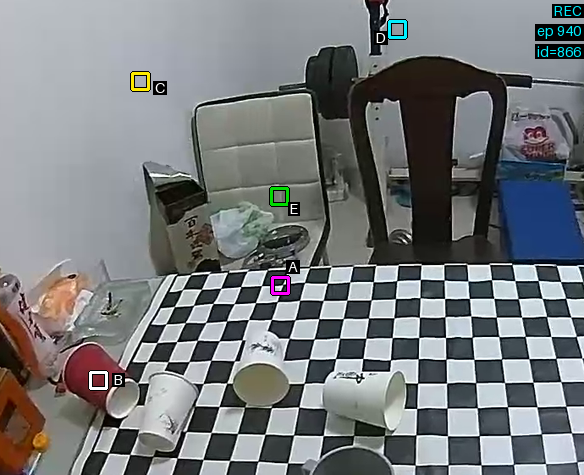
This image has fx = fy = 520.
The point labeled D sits 7.1 feet from the camera.
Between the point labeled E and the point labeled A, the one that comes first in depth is the point labeled A.
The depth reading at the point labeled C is 4.3 feet.
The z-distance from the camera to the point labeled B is 2.2 feet.
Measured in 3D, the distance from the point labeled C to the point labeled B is 2.9 feet.
